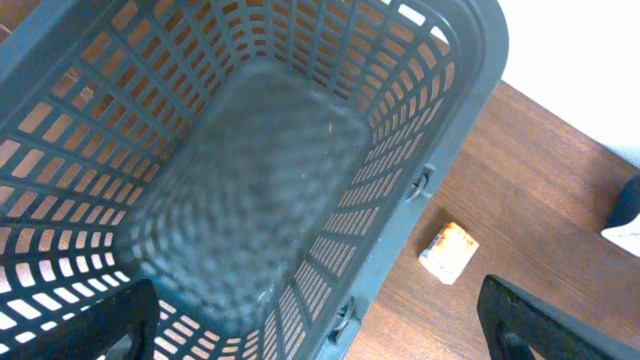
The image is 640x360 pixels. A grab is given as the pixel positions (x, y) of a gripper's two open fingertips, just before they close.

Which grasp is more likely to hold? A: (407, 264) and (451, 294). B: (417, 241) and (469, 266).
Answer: B

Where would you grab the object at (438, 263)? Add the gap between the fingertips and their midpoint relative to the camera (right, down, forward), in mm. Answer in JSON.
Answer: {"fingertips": [[426, 233], [469, 264]], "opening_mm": 80, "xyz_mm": [191, 103, 490]}

